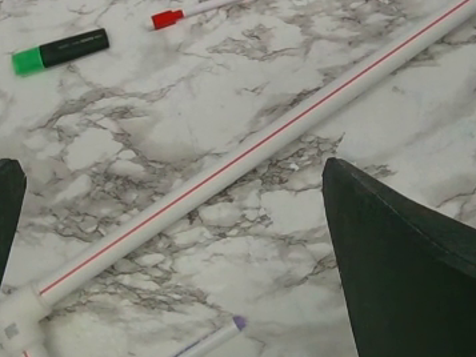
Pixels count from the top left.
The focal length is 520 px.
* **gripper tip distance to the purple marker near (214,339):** 14 inches.
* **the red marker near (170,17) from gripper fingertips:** 17 inches.
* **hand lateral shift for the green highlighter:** 6 inches left.
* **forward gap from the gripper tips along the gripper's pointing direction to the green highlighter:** 13 inches.
